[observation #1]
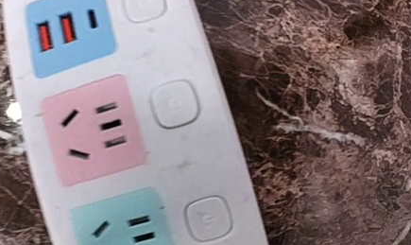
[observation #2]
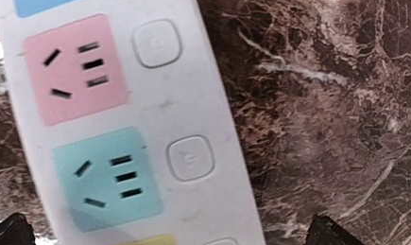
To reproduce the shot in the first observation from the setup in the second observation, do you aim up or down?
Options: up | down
up

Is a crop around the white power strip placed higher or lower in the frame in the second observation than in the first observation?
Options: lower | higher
higher

